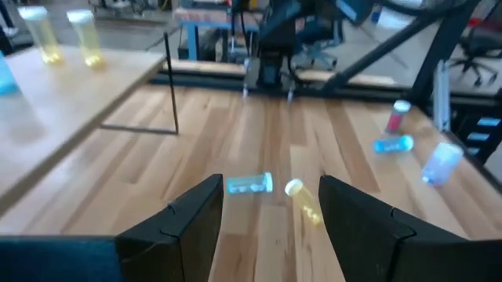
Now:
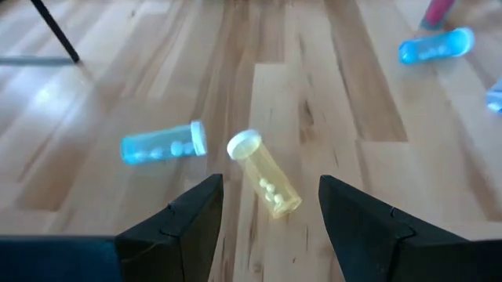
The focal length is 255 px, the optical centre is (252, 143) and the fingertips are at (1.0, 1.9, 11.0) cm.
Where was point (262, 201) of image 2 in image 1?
[306, 217]
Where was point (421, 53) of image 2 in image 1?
[385, 147]
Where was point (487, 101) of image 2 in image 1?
[422, 175]
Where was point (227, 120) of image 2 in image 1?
[279, 176]
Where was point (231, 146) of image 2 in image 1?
[288, 187]
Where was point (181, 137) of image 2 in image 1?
[256, 181]
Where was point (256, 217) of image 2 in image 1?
[303, 225]
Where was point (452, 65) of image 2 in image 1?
[404, 155]
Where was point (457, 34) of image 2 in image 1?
[405, 138]
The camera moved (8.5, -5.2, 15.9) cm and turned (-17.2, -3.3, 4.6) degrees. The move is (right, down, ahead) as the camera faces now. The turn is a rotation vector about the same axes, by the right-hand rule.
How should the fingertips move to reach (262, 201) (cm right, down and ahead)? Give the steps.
In image 1: (306, 217)
Lens distortion: small
With the camera's turn undone = (306, 217) rotated by (17.2, 3.3, -4.6) degrees = (322, 134)
Parallax in y = 134 - 201 = -67 px
Pixels from centre = 134 - 143 = -9 px
Depth = (focal length × move down - pixels from centre × move ahead) / parallax = (255 × (-5.2) - (-9) × 15.9) / (-67) = (-1326 - (-143.1)) / (-67) = -1182.9 / (-67) = 17.7 cm
Right of the camera = (x - centre x) × depth / focal length = (262 - 252) × 17.7 / 255 = 0.7 cm
Down from the camera = (y - centre y) × depth / focal length = (201 - 143) × 17.7 / 255 = 4.0 cm
From the fingertips = (right, down, depth) - fingertips = (0.7, 4.0, 17.7) - (1.0, 1.9, 11.0) = (-0.3, 2.1, 6.7) cm
Would closing now pinch that exact spot? no
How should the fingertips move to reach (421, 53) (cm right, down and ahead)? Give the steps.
In image 1: (385, 147)
Lens distortion: small, but the parallax is too slight for a reliable depth
Depth by eye ≈ 25.3 cm
Right of the camera ≈ 17.0 cm
Down from the camera ≈ -9.0 cm
From the fingertips = (right, down, depth) - fingertips = (17.0, -9.0, 25.3) - (1.0, 1.9, 11.0) = (16.0, -10.9, 14.3) cm
Would closing now pinch that exact spot? no
